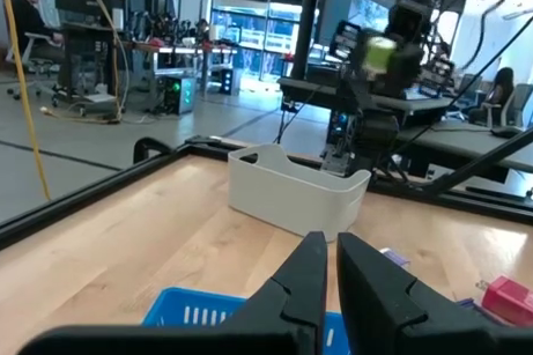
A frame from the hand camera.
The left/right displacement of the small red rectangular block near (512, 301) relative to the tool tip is 0.23 m right.
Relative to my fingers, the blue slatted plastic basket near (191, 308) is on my left.
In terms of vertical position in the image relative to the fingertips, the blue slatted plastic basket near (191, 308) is further down.
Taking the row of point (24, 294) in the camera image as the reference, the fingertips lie above it.
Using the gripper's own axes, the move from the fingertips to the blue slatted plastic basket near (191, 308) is 0.09 m left, 0.14 m down and 0.14 m forward.
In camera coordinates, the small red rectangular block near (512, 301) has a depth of 0.41 m.
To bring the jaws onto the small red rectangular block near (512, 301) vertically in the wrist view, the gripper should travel 0.21 m down.
